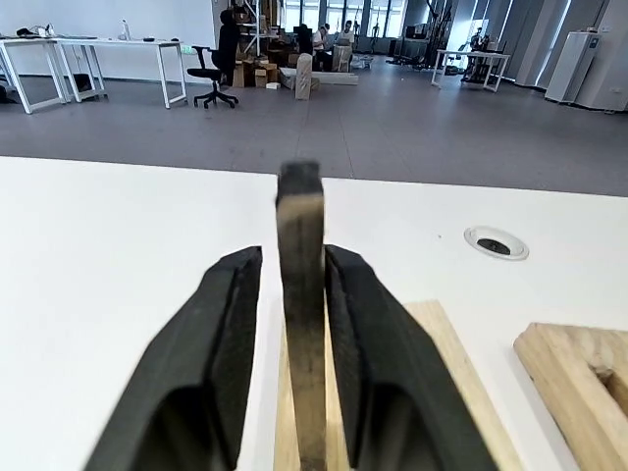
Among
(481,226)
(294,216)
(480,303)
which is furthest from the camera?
(481,226)

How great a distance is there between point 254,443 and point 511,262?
288mm

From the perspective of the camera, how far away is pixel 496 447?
0.450 ft

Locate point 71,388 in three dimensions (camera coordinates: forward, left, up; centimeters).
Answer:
(17.2, 14.0, -8.1)

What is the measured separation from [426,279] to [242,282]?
0.232 metres

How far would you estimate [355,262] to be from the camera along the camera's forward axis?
80 millimetres

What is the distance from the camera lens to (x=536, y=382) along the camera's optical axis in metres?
0.184

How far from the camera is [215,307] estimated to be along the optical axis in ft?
0.214

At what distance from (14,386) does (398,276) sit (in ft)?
0.919

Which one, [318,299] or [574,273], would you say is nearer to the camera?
[318,299]

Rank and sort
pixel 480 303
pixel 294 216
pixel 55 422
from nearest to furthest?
pixel 294 216
pixel 55 422
pixel 480 303

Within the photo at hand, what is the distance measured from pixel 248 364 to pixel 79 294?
22.6 centimetres

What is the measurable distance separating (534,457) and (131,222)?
38.4 centimetres

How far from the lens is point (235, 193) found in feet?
1.306

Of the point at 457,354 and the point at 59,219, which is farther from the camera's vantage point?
the point at 59,219

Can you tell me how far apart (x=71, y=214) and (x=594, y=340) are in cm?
48.3

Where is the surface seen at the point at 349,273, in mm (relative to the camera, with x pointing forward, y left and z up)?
(76, -9, -6)

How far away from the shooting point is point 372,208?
1.255 feet

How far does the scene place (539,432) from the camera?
162mm

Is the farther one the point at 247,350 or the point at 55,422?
the point at 55,422

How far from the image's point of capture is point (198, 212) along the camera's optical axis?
354mm

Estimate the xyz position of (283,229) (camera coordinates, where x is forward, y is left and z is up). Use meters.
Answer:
(0.072, 0.007, 0.005)

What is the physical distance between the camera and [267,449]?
14.9 cm
